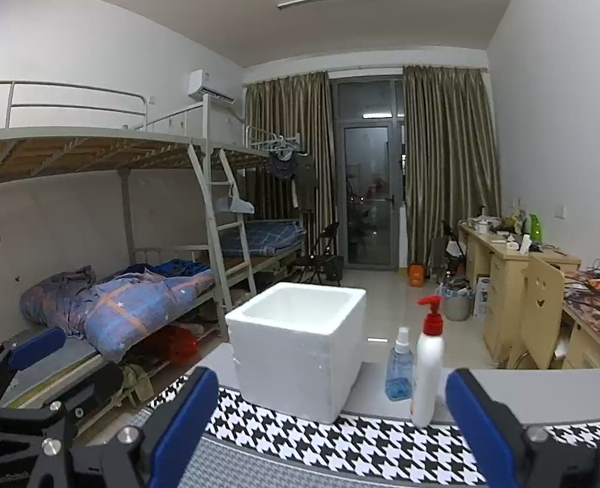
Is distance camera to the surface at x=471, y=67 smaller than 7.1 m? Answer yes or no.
yes
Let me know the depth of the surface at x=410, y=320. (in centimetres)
approximately 243.4 cm
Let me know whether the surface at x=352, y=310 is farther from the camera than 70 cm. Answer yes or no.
no
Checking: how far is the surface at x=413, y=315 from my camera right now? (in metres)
approximately 2.530 m
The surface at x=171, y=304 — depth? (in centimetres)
approximately 148.2 cm
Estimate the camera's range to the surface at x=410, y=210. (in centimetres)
approximately 359.5 cm
